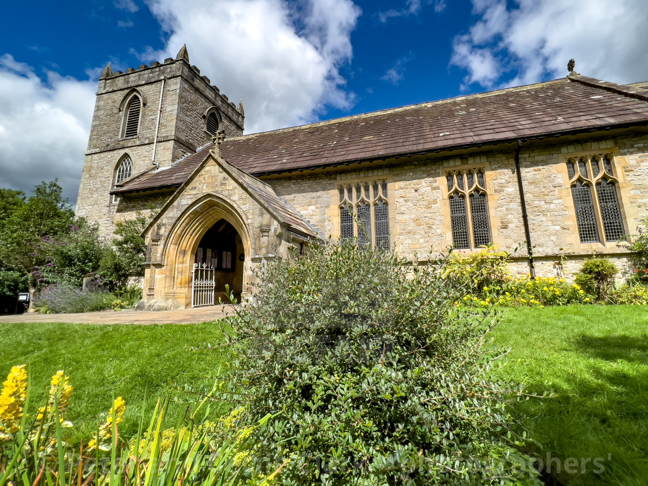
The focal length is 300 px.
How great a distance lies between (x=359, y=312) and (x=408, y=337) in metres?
0.34

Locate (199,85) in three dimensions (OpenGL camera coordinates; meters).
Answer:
(-8.87, 11.23, -21.66)

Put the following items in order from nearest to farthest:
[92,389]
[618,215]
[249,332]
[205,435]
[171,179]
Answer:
[205,435], [249,332], [92,389], [618,215], [171,179]

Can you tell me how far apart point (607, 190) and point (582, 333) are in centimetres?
712

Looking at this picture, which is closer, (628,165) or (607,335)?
(607,335)

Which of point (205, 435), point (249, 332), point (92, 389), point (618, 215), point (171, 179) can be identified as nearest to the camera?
point (205, 435)

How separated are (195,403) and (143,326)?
14.3 ft

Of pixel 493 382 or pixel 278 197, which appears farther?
pixel 278 197

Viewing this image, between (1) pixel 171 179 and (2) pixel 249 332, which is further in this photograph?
(1) pixel 171 179

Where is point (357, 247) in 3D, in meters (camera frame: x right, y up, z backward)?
(0.28, -0.04, -2.54)

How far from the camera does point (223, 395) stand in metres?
2.05

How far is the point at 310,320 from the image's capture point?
2020 millimetres

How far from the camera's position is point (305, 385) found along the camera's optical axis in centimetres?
187

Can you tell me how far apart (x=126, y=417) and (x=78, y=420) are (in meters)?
0.49

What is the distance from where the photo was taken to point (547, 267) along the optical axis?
9.24 metres

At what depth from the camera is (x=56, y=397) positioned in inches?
43.6

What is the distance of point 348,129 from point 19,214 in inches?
916

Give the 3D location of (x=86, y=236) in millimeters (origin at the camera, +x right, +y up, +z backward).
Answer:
(-11383, 319, -14516)

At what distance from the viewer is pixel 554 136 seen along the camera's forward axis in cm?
937

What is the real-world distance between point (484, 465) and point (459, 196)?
395 inches

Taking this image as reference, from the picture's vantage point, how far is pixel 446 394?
65.7 inches

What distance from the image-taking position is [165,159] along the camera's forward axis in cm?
1886

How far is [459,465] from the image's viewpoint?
5.10ft
